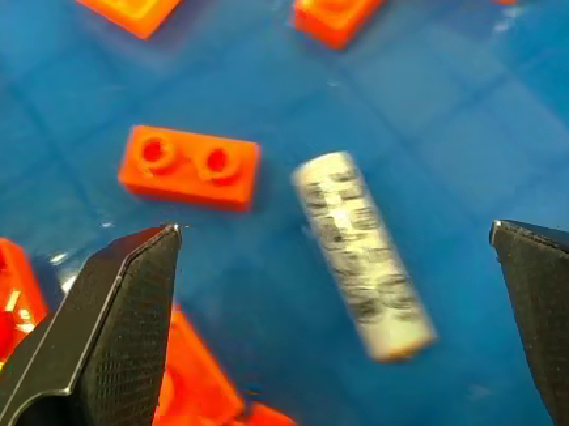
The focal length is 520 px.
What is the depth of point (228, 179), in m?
0.130
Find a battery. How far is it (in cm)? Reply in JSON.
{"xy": [360, 252], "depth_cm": 12.1}
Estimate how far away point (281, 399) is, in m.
0.121
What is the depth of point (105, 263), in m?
0.076
